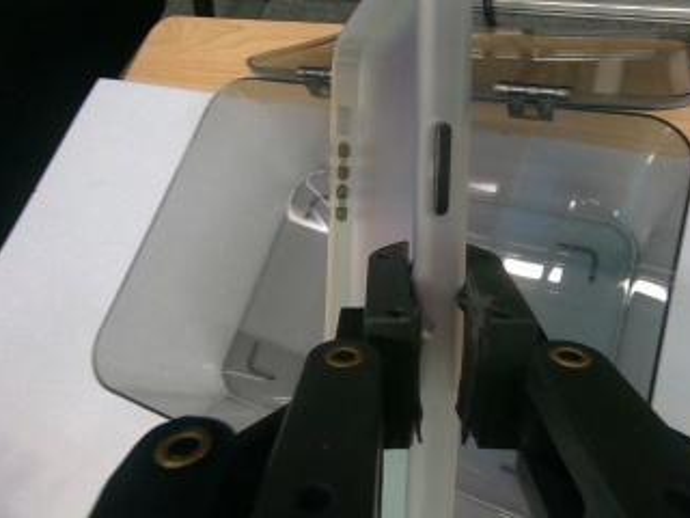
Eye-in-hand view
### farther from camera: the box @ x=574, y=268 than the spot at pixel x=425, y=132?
Yep

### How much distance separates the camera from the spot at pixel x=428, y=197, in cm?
It's 8.6 cm away.

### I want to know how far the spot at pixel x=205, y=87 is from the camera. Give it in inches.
Estimated at 17.2 in.

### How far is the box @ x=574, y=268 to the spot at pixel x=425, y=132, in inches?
About 8.1 in apart.

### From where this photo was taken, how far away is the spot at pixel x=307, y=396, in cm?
Roughly 6.5 cm from the viewpoint.

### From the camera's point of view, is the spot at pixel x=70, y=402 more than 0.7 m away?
Nope

